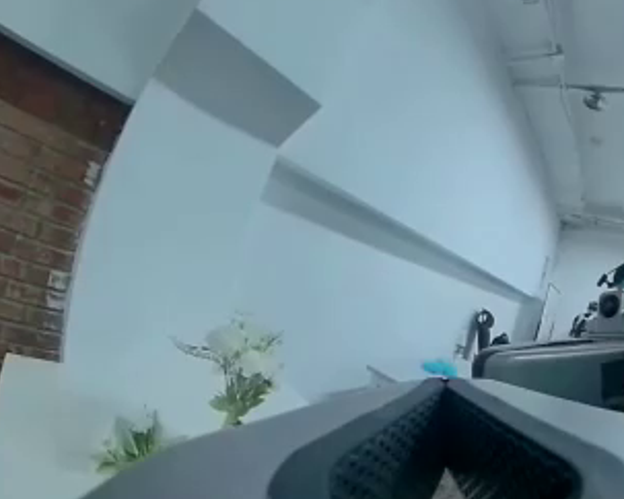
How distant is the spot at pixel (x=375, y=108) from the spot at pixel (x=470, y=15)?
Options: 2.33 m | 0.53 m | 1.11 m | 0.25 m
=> 1.11 m
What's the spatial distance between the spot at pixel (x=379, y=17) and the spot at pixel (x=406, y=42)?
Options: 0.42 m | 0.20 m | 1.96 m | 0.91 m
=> 0.20 m
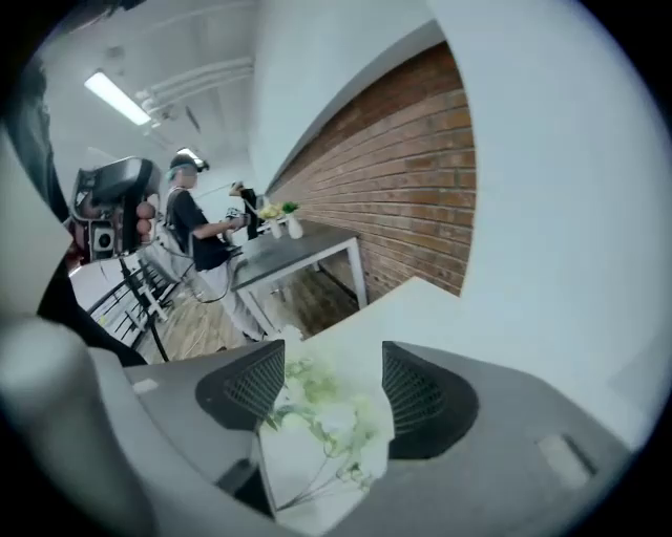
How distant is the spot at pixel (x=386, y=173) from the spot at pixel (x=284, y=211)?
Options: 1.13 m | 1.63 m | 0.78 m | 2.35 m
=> 0.78 m
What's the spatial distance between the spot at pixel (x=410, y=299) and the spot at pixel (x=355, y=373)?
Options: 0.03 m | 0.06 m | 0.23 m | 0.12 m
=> 0.23 m
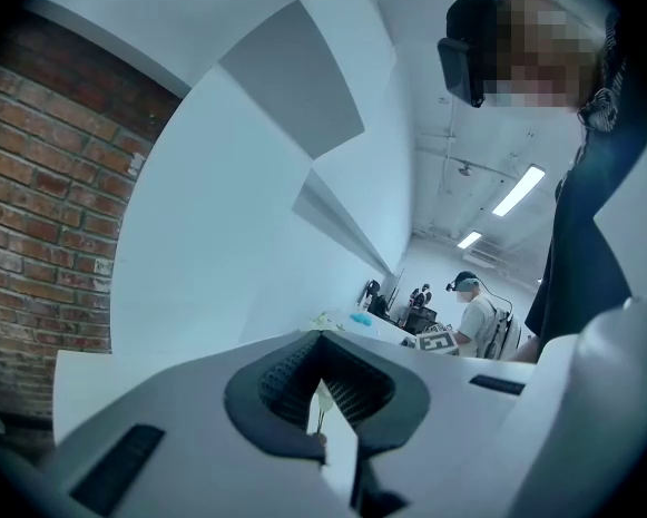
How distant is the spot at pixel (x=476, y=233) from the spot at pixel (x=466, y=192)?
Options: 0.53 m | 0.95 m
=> 0.95 m
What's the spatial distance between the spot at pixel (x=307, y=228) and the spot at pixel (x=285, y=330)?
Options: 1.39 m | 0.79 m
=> 0.79 m
